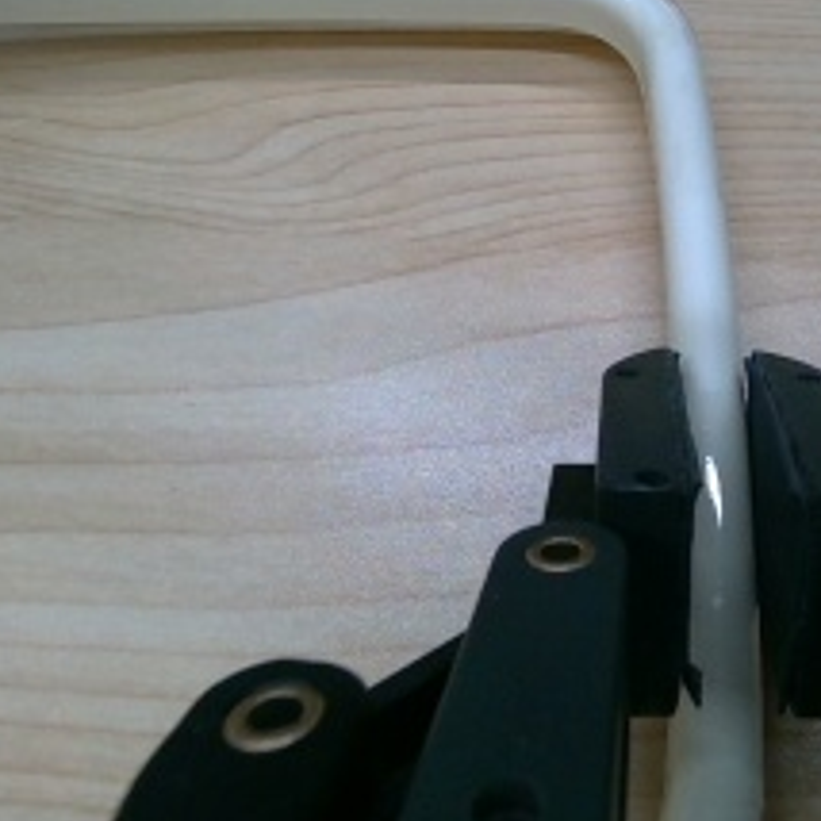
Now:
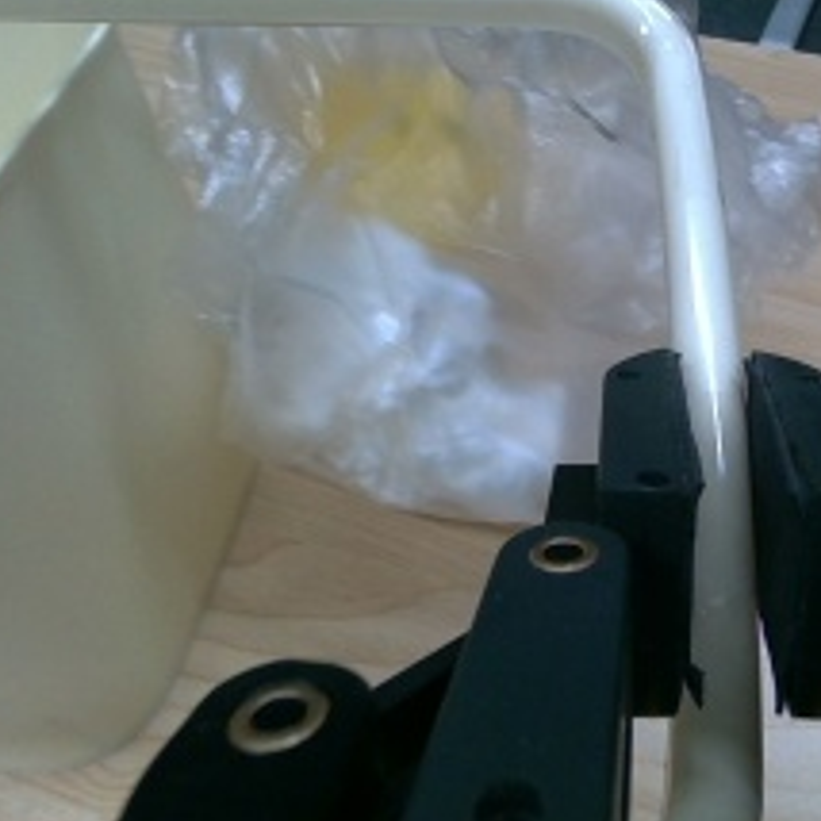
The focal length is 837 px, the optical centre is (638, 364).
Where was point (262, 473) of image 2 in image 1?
out of view
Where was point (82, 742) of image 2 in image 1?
out of view
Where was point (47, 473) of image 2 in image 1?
out of view
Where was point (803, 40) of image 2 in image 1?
out of view
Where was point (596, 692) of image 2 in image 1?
on the gripper
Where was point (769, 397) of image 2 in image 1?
on the gripper
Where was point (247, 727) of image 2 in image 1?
on the gripper
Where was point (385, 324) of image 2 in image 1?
out of view
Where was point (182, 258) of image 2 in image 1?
out of view
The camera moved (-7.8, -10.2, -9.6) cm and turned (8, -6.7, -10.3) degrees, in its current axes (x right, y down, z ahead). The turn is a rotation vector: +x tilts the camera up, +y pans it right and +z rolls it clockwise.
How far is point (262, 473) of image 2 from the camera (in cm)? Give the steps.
In image 1: out of view, so can't triangulate
Depth by eye: about 28.1 cm
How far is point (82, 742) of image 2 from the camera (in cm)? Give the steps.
In image 1: out of view, so can't triangulate
Depth by eye: about 21.7 cm
